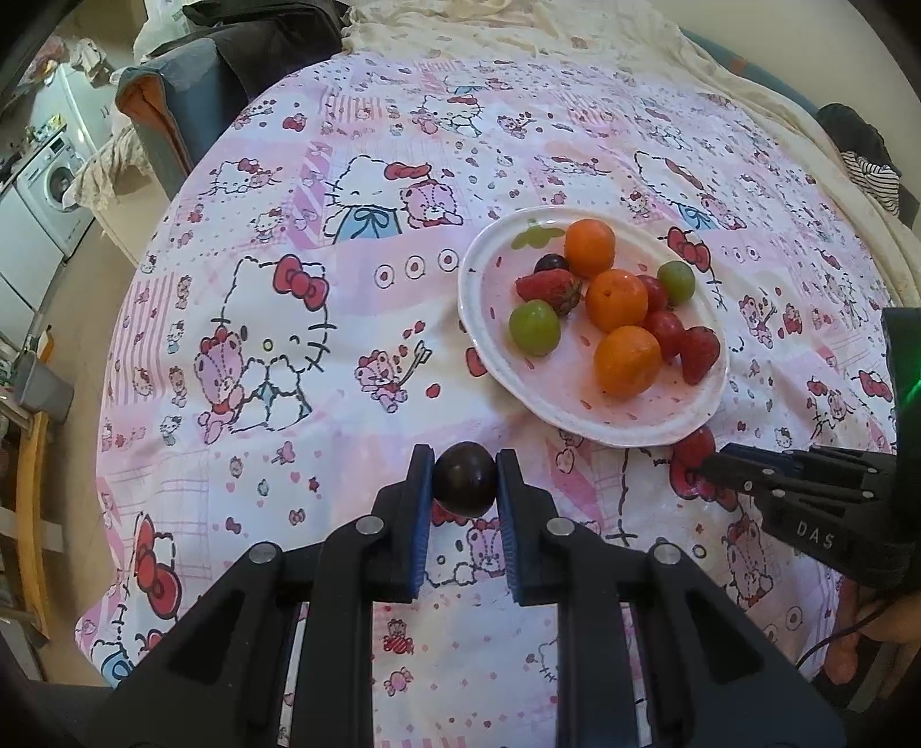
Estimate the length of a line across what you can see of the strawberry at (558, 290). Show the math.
Physical size ≈ 3.9 cm
Opposite edges: (525, 276), (579, 300)
Size in pixels = √((579 - 525)² + (300 - 276)²) = 59 px
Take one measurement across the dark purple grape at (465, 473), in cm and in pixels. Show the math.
Physical size ≈ 2.5 cm
Opposite edges: (460, 515), (469, 441)
Size in pixels = √((469 - 460)² + (515 - 441)²) = 75 px
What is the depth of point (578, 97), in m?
0.402
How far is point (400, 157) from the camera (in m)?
0.300
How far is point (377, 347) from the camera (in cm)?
21.8
